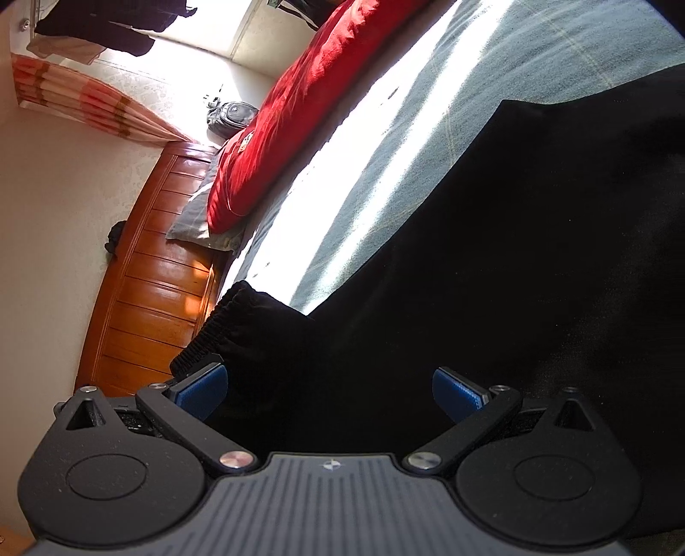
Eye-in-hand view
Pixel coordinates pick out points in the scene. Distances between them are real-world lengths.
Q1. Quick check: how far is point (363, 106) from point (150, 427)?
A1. Just about 0.609 m.

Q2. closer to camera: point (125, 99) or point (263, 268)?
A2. Going with point (263, 268).

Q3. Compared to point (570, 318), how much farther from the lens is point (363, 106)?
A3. About 0.395 m further away.

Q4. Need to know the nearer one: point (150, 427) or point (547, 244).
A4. Point (150, 427), by the look of it.

